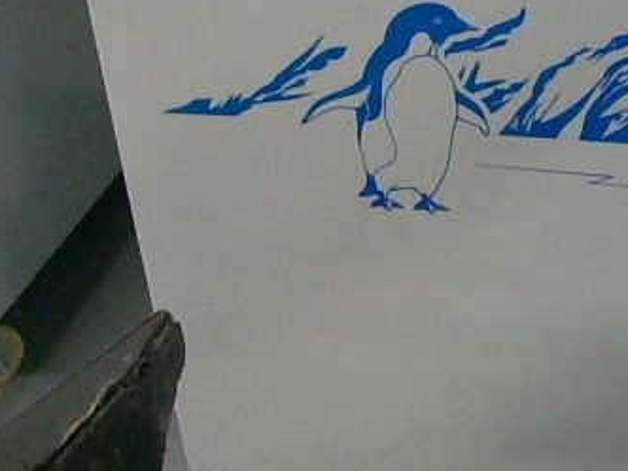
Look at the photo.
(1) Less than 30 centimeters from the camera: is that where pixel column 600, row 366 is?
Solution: Nope
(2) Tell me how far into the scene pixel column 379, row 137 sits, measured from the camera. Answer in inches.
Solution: 15.5 inches from the camera.
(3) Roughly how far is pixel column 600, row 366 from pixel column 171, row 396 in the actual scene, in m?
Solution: ~0.401 meters
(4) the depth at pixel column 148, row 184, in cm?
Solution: Approximately 44.9 centimeters.
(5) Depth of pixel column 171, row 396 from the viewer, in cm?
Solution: 10.3 centimeters, roughly.
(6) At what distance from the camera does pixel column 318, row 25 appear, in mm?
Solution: Somewhere near 368 millimeters.
